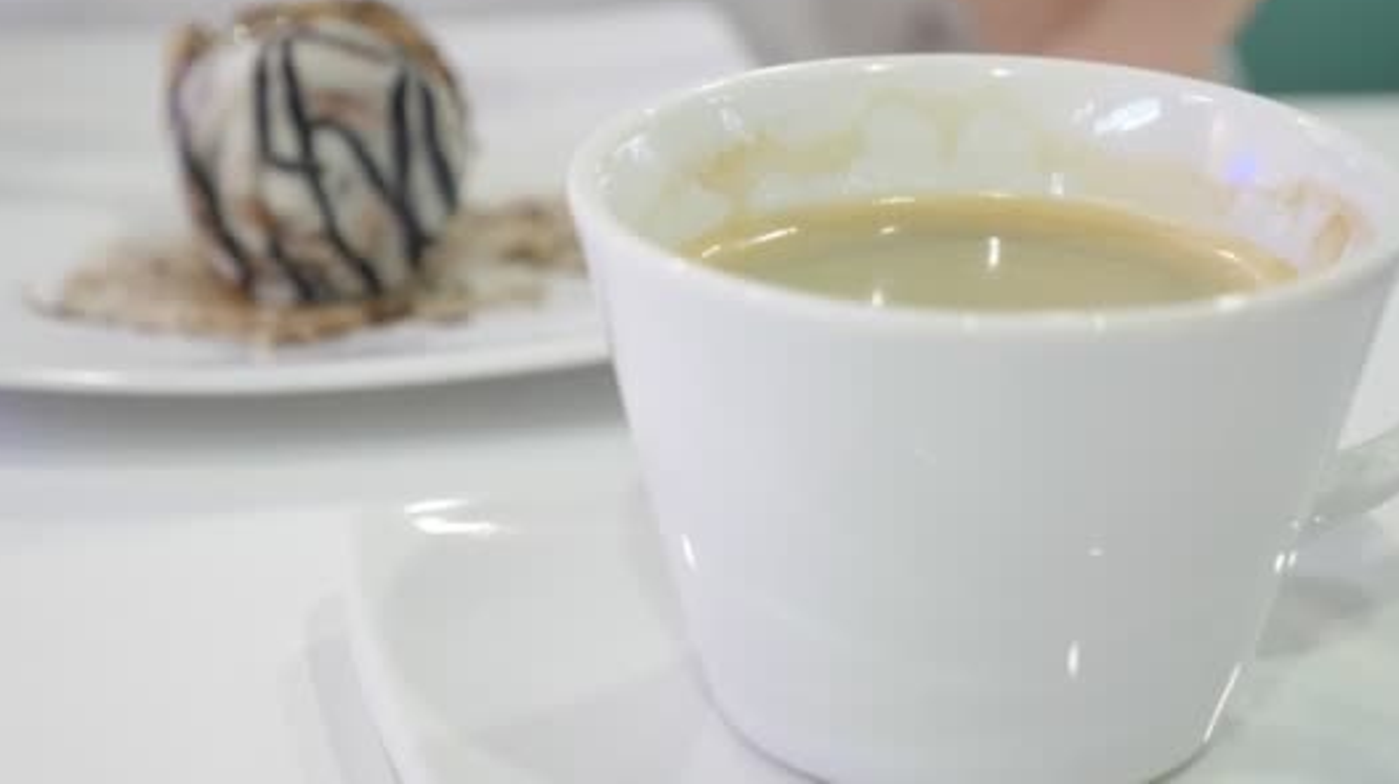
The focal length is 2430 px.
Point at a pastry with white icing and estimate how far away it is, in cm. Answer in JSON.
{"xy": [317, 147], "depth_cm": 50.0}
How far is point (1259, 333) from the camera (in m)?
0.329
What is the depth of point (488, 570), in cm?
39.6
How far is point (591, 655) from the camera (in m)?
0.378
